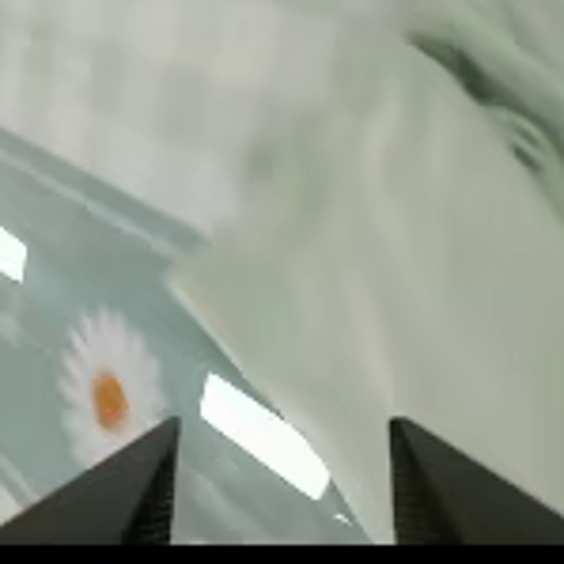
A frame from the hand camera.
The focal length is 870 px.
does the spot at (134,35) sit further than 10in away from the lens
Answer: Yes
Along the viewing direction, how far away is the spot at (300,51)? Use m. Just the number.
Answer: 0.379
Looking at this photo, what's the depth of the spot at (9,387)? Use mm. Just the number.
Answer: 633
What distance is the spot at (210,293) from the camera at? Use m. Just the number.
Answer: 0.418
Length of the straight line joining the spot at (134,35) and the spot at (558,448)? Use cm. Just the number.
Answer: 30.6
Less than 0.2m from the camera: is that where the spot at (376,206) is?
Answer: No
